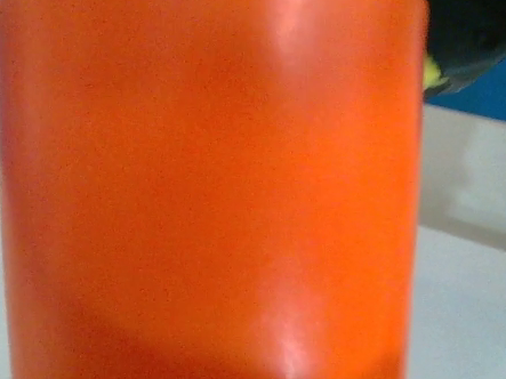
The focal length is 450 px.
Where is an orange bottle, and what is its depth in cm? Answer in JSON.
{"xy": [209, 121], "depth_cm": 4.3}
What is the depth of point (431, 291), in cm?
45.2
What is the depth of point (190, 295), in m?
0.05
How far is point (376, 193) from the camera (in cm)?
4.9
